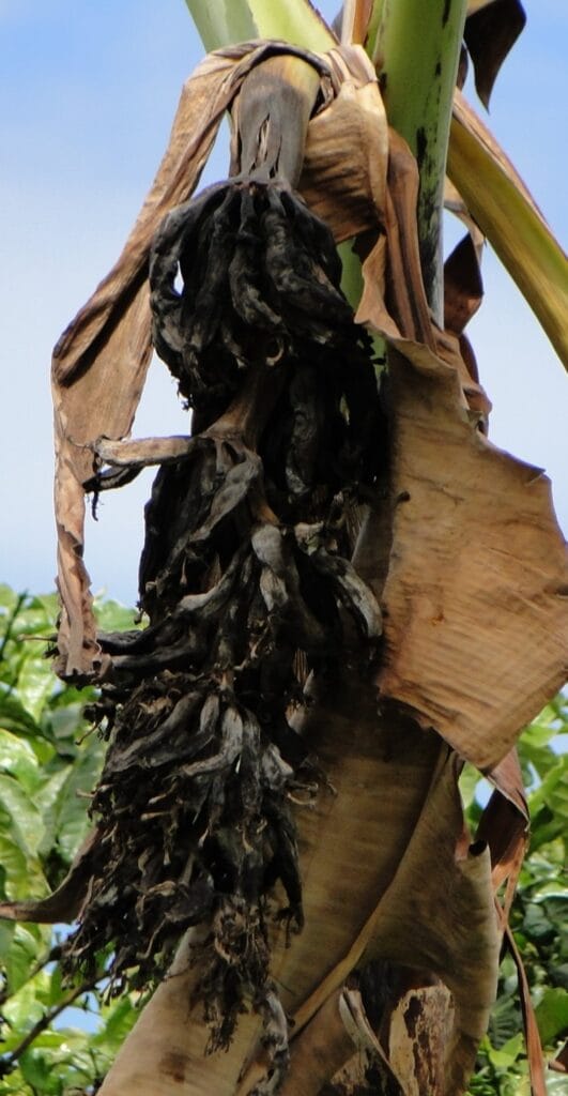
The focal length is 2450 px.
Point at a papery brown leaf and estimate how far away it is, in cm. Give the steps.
Pixel: (123, 336)
Endpoints: (57, 670), (219, 51)
Size in pixels = √((219 − 57)² + (670 − 51)²) = 640 px
Actual size ≈ 67.0 cm
Depth = focal length × actual size ÷ size in pixels = 2450 × 67.0 ÷ 640 = 256.5 cm
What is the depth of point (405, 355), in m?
2.451
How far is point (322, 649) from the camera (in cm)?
245.0
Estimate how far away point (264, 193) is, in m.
2.456
